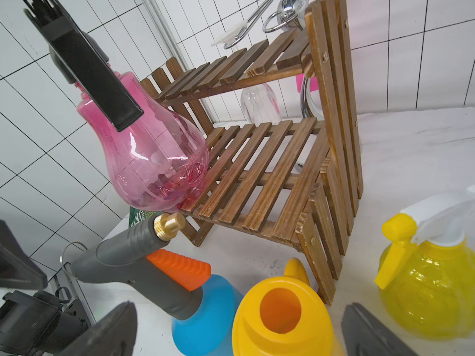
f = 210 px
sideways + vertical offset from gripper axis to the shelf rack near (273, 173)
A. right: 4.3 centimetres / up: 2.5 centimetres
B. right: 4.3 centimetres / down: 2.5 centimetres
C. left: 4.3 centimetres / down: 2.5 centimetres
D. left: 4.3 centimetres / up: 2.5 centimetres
B
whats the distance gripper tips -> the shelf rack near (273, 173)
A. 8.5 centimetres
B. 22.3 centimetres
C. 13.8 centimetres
B
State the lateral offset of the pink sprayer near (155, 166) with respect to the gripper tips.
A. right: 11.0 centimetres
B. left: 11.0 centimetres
B
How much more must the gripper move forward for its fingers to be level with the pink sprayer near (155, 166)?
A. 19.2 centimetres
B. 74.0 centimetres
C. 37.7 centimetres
A
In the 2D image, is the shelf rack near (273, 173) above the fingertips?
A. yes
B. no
A
